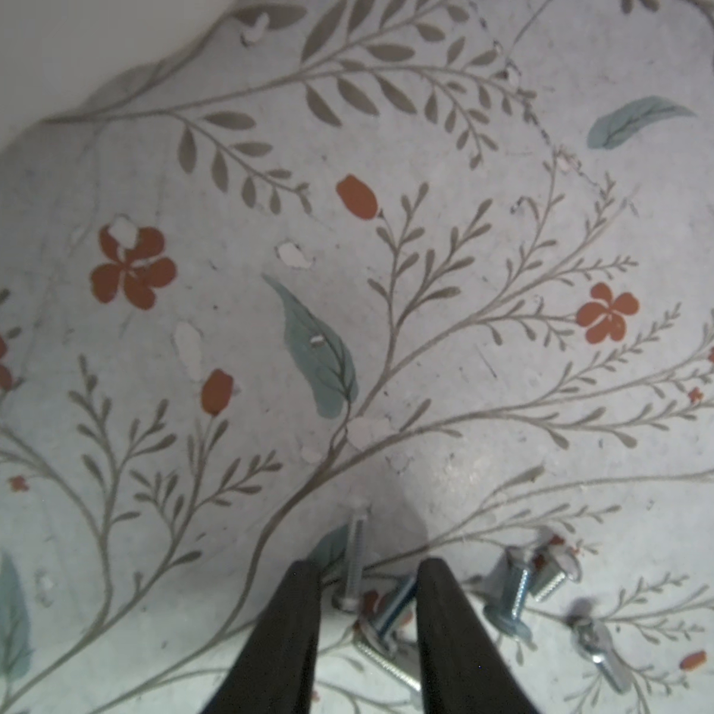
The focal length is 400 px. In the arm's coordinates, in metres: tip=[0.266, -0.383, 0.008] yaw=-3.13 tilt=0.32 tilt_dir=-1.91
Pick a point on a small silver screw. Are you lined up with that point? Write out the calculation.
Small silver screw: at (560, 569)
Where the gripper would land: (379, 576)
Error right in the image ~ 0.046 m
Error up in the image ~ -0.003 m
Image right, in the arm's axes = (cos(yaw), sin(yaw)) = (cos(-3.13), sin(-3.13)) = (-1.000, -0.012)
Image up, in the arm's axes = (-sin(yaw), cos(yaw)) = (0.012, -1.000)
Move = error right * image right + error up * image up = 0.046 * (-1.000, -0.012) + (-0.003) * (0.012, -1.000) = (-0.046, 0.002) m
Goal = tip + move = (0.266, -0.383) + (-0.046, 0.002) = (0.220, -0.381) m
Length of the move = sqrt((-0.046)**2 + 0.002**2) = 0.046 m
Lined up (within 0.02 m)? 0.046 >= 0.02, so no
